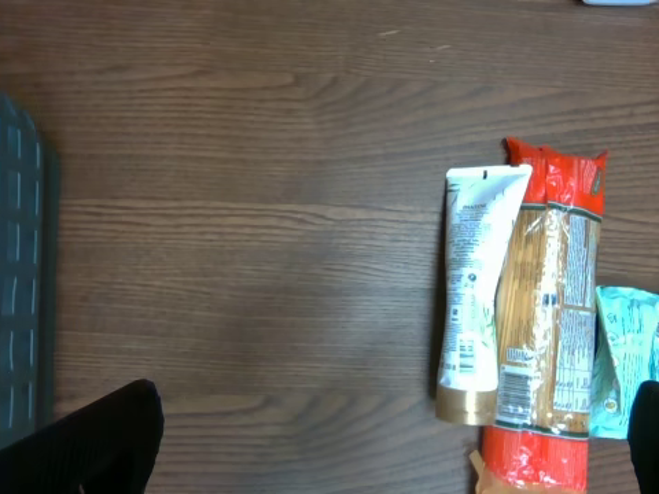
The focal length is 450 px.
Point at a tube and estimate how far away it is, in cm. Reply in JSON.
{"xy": [485, 187], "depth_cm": 37.5}
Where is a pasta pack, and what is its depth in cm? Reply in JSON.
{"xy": [545, 299], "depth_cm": 36.0}
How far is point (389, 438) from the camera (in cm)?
37.1
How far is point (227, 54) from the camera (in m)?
0.404
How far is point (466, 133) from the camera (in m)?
0.413
